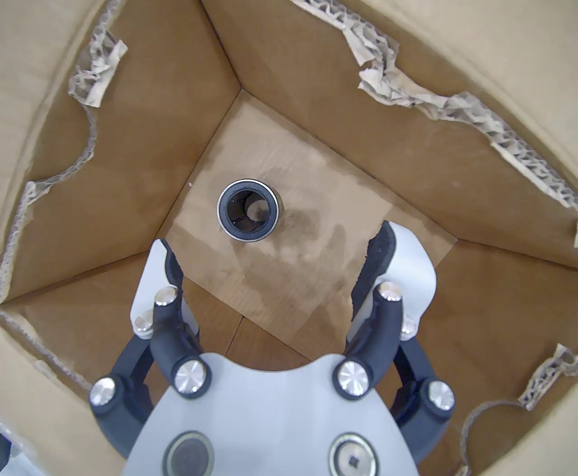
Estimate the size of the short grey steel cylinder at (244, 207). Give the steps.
Real size: about 5.1 cm
Endpoints: (221, 193), (275, 227)
Apparent size = sqrt((275 - 221)^2 + (227 - 193)^2) = 64 px
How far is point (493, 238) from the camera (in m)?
0.163
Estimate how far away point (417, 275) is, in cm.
8.5
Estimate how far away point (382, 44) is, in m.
0.079
